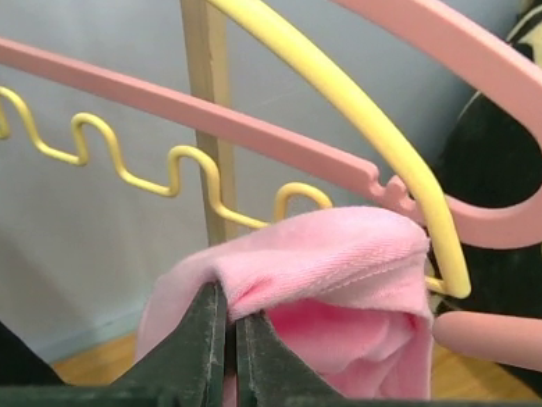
Which is farther from the spot the photo was taken from, pixel [446, 384] or pixel [110, 4]?
pixel [446, 384]
Tell me by how much pixel [327, 31] is farther from the camera than pixel [374, 325]. [cm] No need to be exact. Number only.
41
Give me the range from the camera to pixel [11, 209]. [cm] No need to be exact. Number only.
50
Distance of pixel [182, 186] from the lens (cm)? No need to be exact. Number only.
59
what is distance between pixel [182, 186] and pixel [374, 325]
[cm] No need to be exact. Number only.
46
Camera-to-pixel [66, 204] range (cm)? No need to be exact. Number only.
53
